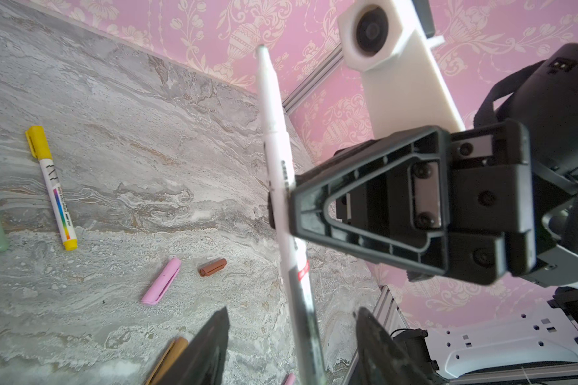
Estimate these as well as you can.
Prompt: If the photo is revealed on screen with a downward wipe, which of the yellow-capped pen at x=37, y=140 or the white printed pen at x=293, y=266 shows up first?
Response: The yellow-capped pen

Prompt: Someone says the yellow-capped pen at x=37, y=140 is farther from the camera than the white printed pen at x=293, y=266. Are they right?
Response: Yes

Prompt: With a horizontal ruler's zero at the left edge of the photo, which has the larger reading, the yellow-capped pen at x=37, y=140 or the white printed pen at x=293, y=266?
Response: The white printed pen

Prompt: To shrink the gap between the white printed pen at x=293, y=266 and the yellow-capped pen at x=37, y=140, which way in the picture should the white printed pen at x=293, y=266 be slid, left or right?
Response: Left

